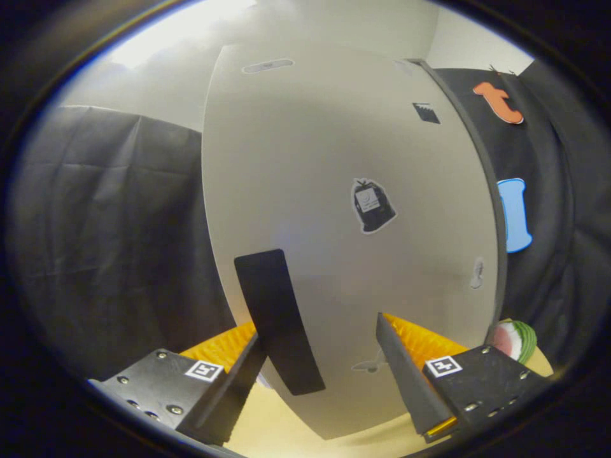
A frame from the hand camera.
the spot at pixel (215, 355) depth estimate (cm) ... 8
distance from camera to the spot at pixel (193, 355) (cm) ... 7
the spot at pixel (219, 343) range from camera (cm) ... 9
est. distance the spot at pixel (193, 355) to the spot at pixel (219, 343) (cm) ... 2
